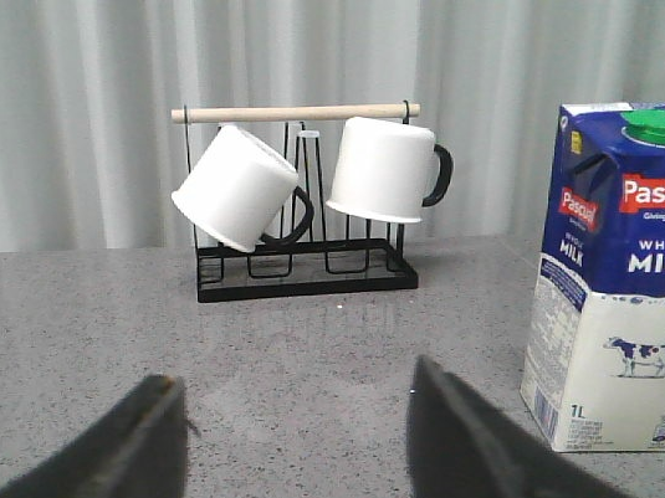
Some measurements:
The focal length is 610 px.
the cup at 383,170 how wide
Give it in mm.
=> 88 mm.
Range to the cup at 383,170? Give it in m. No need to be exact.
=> 0.55 m.
